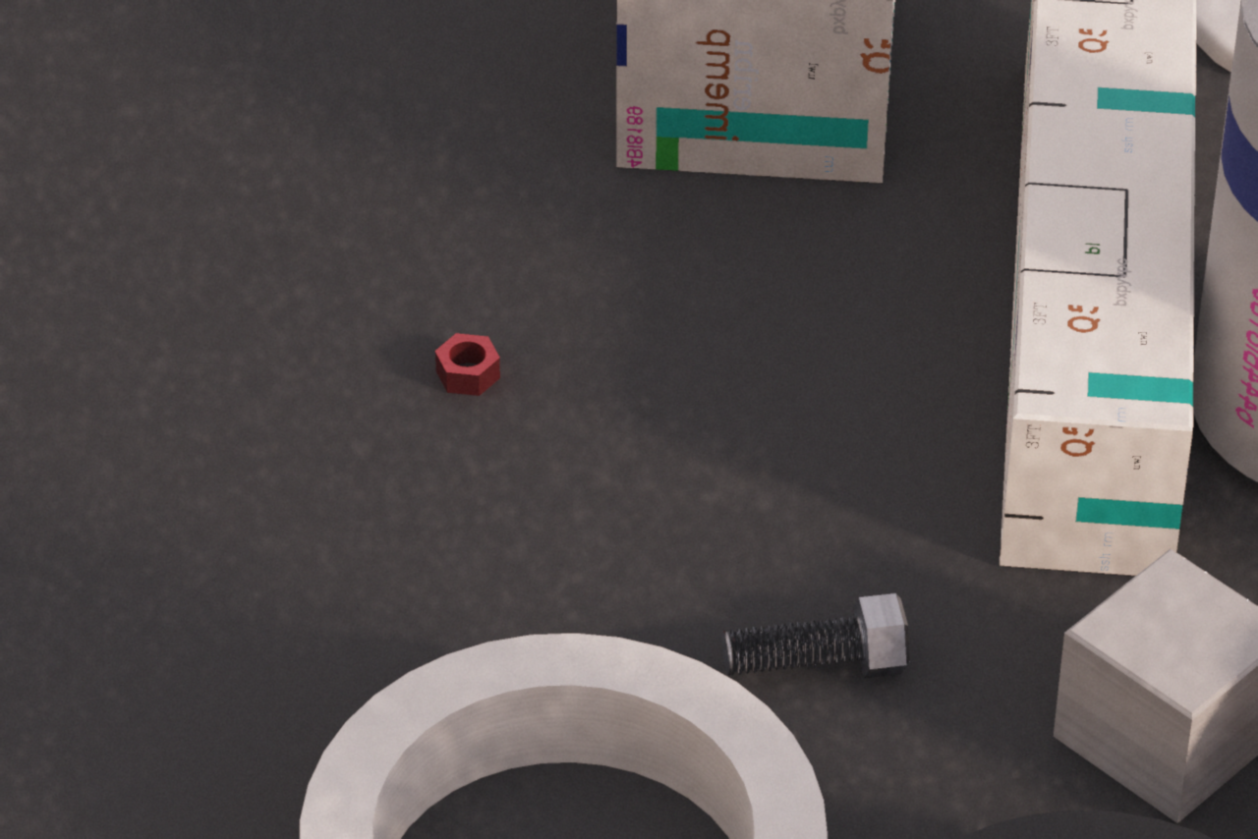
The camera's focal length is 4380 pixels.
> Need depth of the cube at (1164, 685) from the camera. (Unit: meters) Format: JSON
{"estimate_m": 0.884}
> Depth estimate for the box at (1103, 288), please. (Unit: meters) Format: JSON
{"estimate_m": 0.950}
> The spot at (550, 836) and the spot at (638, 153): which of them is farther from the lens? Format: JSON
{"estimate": "spot at (638, 153)"}
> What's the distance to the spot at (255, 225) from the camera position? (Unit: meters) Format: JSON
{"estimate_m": 1.032}
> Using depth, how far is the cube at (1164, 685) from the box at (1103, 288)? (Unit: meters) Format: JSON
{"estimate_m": 0.105}
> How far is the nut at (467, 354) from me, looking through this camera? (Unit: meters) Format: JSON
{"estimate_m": 0.997}
